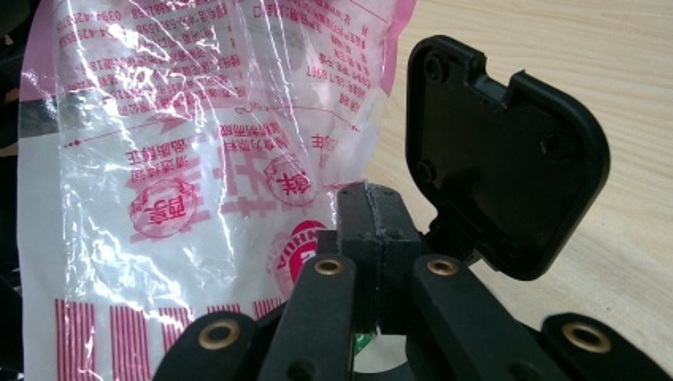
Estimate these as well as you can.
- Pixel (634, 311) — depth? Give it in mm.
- Roughly 179 mm.
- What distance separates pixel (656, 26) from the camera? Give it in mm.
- Roughly 273 mm.
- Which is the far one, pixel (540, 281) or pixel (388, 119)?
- Pixel (388, 119).
